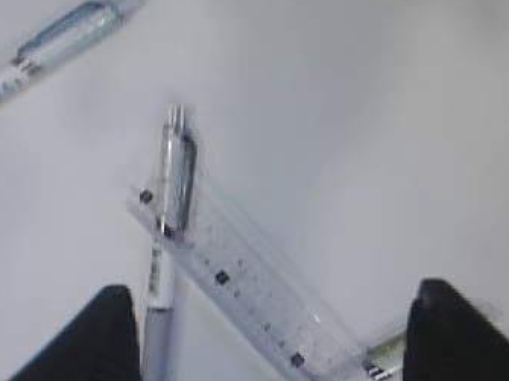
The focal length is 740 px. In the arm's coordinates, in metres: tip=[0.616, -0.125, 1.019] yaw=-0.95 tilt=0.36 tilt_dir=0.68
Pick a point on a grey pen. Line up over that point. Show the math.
Grey pen: pixel (94, 20)
Going straight down, the gripper lands at: (269, 168)
Offset right in the image ≈ -0.079 m
Offset up in the image ≈ 0.068 m
Image right, in the arm's axes = (cos(yaw), sin(yaw)) = (cos(-0.95), sin(-0.95)) = (0.582, -0.813)
Image up, in the arm's axes = (-sin(yaw), cos(yaw)) = (0.813, 0.582)
Move = offset right × image right + offset up × image up = -0.079 × (0.582, -0.813) + 0.068 × (0.813, 0.582) = (0.009, 0.104) m
New position = tip + move = (0.616, -0.125) + (0.009, 0.104) = (0.625, -0.021) m
Length of the move = √(0.009² + 0.104²) = 0.104 m
Lined up to begin with (within 0.02 m)? 0.104 ≥ 0.02, so no
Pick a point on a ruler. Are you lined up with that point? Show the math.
Ruler: pixel (222, 252)
Going straight down, the gripper lands at: (269, 168)
Offset right in the image ≈ -0.022 m
Offset up in the image ≈ -0.039 m
Image right, in the arm's axes = (cos(yaw), sin(yaw)) = (cos(-0.95), sin(-0.95)) = (0.582, -0.813)
Image up, in the arm's axes = (-sin(yaw), cos(yaw)) = (0.813, 0.582)
Move = offset right × image right + offset up × image up = -0.022 × (0.582, -0.813) + (-0.039) × (0.813, 0.582) = (-0.045, -0.005) m
New position = tip + move = (0.616, -0.125) + (-0.045, -0.005) = (0.571, -0.130) m
Length of the move = √((-0.045)² + (-0.005)²) = 0.045 m
Lined up (within 0.02 m)? 0.045 ≥ 0.02, so no
